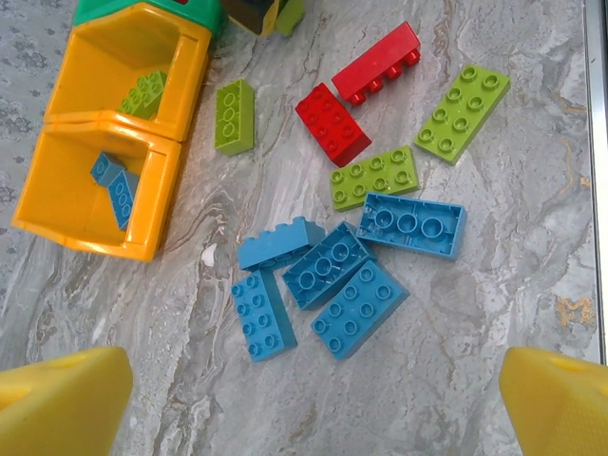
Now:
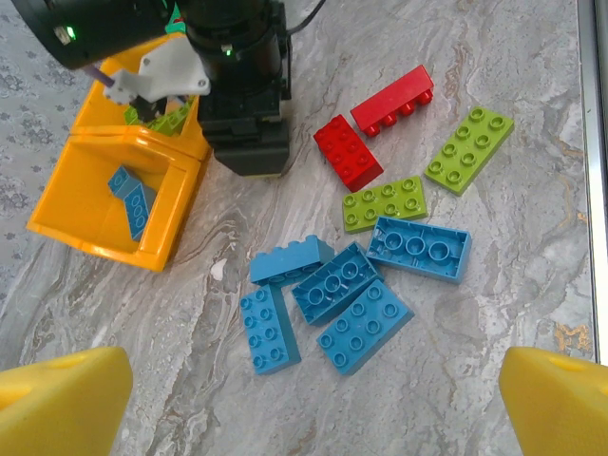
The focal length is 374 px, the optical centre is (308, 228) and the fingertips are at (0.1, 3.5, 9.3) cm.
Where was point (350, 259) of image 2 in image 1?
[340, 240]
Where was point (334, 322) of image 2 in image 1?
[327, 306]
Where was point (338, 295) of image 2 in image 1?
[331, 278]
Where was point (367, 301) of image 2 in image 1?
[359, 284]
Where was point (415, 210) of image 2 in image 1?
[406, 183]
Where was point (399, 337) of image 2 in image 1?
[395, 318]
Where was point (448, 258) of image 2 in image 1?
[443, 234]
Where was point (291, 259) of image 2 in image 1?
[279, 243]
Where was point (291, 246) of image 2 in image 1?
[278, 229]
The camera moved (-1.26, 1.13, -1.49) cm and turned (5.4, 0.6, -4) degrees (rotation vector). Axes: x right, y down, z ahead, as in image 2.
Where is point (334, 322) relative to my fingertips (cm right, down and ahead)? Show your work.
Match in image 1: (327, 306)
Lens distortion: small
Corrected for the turn = (327, 306) rotated by (-5.4, -0.6, 4) degrees = (317, 345)
Disparity in y = 345 - 322 = 23 px
Pixels from centre = 345 - 228 = 117 px
Depth = (focal length * move down - pixels from centre * move ahead) / disparity = (374 * 1.13 - 117 * (-1.49)) / 23 = (422.62 - (-174.33)) / 23 = 596.95 / 23 = 26.0 cm
Right of the camera = (x - centre x) * depth / focal length = (334 - 308) * 26.0 / 374 = 1.8 cm
Down from the camera = (y - centre y) * depth / focal length = (322 - 228) * 26.0 / 374 = 6.5 cm
From the fingertips = (right, down, depth) - fingertips = (1.8, 6.5, 26.0) - (0.1, 3.5, 9.3) = (1.7, 3.0, 16.7) cm
Is that point where the fingertips would close? no
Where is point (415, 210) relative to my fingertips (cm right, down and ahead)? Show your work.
Match in image 1: (406, 183)
Lens distortion: small
Corrected for the turn = (406, 183) rotated by (-5.4, -0.6, 4) degrees = (403, 225)
Disparity in y = 225 - 210 = 15 px
Pixels from centre = 225 - 228 = -3 px
Depth = (focal length * move down - pixels from centre * move ahead) / disparity = (374 * 1.13 - (-3) * (-1.49)) / 15 = (422.62 - 4.47) / 15 = 418.15 / 15 = 27.9 cm
Right of the camera = (x - centre x) * depth / focal length = (415 - 308) * 27.9 / 374 = 8.0 cm
Down from the camera = (y - centre y) * depth / focal length = (210 - 228) * 27.9 / 374 = -1.3 cm
From the fingertips = (right, down, depth) - fingertips = (8.0, -1.3, 27.9) - (0.1, 3.5, 9.3) = (7.9, -4.8, 18.6) cm
Is that point where the fingertips would close? no
